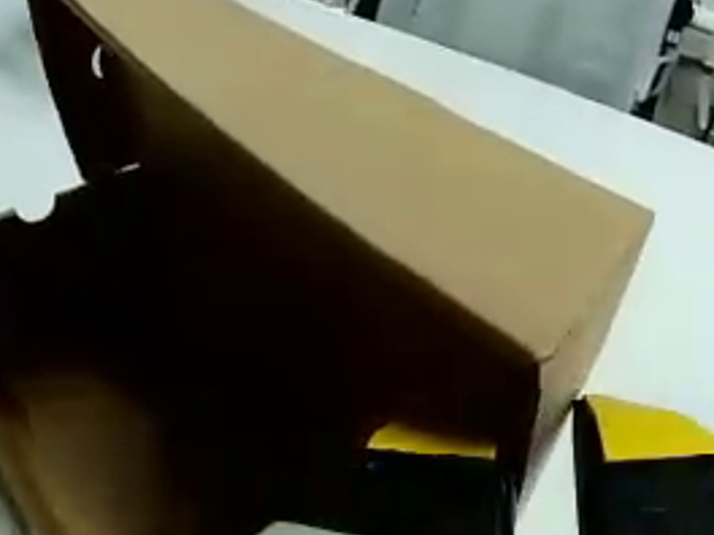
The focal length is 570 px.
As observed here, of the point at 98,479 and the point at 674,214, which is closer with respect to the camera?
the point at 98,479

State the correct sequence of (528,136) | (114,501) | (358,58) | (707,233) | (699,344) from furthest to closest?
(358,58) > (528,136) > (707,233) > (699,344) > (114,501)

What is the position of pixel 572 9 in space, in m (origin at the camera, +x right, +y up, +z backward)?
(0.379, 0.466, -0.899)

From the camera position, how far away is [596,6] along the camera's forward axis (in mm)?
878

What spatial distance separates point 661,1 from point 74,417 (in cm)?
104.0

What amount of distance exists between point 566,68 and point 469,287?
0.98m

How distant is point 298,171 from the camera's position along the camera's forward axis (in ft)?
0.33

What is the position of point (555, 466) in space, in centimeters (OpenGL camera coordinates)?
(11.2, -12.7, -32.2)

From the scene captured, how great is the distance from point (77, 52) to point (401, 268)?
289 millimetres

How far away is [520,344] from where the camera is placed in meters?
0.07

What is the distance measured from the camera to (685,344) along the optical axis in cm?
41.6

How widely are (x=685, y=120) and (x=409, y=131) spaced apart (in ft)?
9.12

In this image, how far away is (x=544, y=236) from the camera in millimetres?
87

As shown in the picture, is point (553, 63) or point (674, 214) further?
point (553, 63)

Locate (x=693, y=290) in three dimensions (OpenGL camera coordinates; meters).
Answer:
(0.315, -0.034, -0.478)

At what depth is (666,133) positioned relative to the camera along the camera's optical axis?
0.80 m

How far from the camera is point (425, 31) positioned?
103.1cm

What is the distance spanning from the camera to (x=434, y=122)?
110 millimetres

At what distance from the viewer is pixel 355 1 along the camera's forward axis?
338.0cm

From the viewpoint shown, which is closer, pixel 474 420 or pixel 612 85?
pixel 474 420

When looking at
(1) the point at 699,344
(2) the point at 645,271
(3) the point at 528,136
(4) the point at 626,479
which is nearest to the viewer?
(4) the point at 626,479

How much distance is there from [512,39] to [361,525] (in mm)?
1033

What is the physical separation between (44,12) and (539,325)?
310 mm
